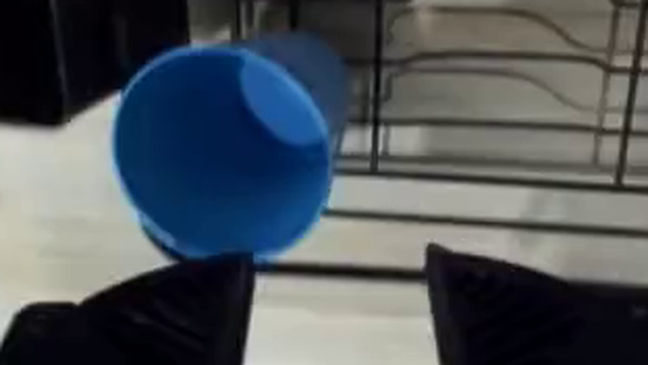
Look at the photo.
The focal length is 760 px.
<question>What's the depth of the spot at pixel (277,42) in this frame? Tell me briefly.</question>
<answer>The spot at pixel (277,42) appears at a camera distance of 27.8 cm.</answer>
<question>Let me know the depth of the spot at pixel (451,52). Tell me briefly.</question>
<answer>From the lens, the spot at pixel (451,52) is about 34.6 cm away.</answer>
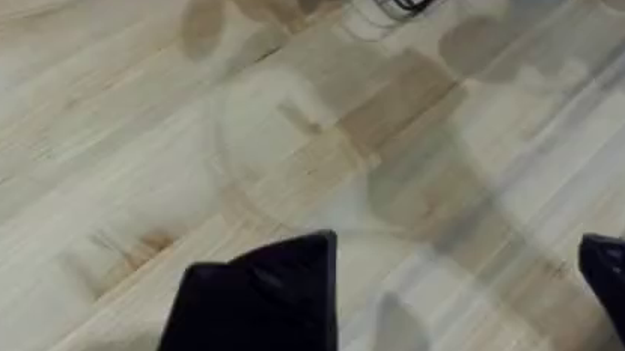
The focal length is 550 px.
<question>What's the depth of the spot at pixel (324,149) in this frame? Tell me briefly.</question>
<answer>The spot at pixel (324,149) appears at a camera distance of 50.5 cm.</answer>
<question>Let me know the depth of the spot at pixel (389,326). Tell me briefly.</question>
<answer>From the lens, the spot at pixel (389,326) is about 46.1 cm away.</answer>
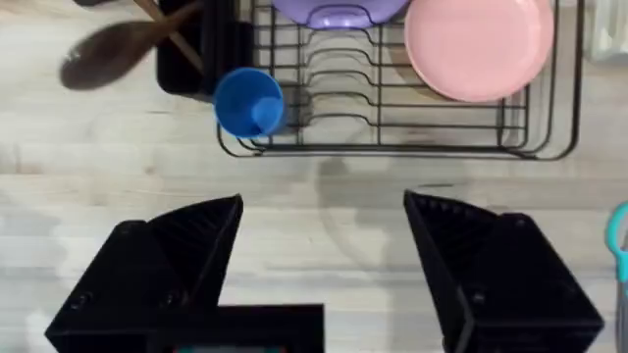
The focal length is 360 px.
<question>What's the depth of the spot at pixel (599,30) in this frame? Tell me briefly.</question>
<answer>The spot at pixel (599,30) appears at a camera distance of 47.1 cm.</answer>
<question>Let me know the depth of the spot at pixel (310,183). Tell me briefly.</question>
<answer>From the lens, the spot at pixel (310,183) is about 50.4 cm away.</answer>
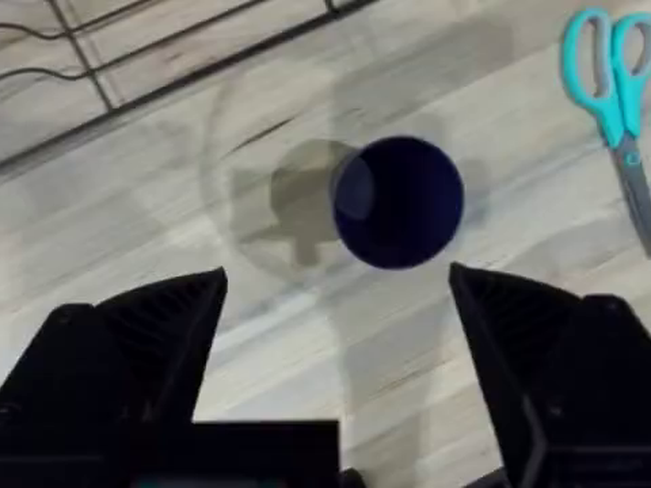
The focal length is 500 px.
<question>What's the depth of the spot at pixel (516,149) in this frame? Tell me briefly.</question>
<answer>The spot at pixel (516,149) appears at a camera distance of 38.5 cm.</answer>
<question>Let me know the depth of the spot at pixel (216,50). Tell me briefly.</question>
<answer>From the lens, the spot at pixel (216,50) is about 34.5 cm away.</answer>
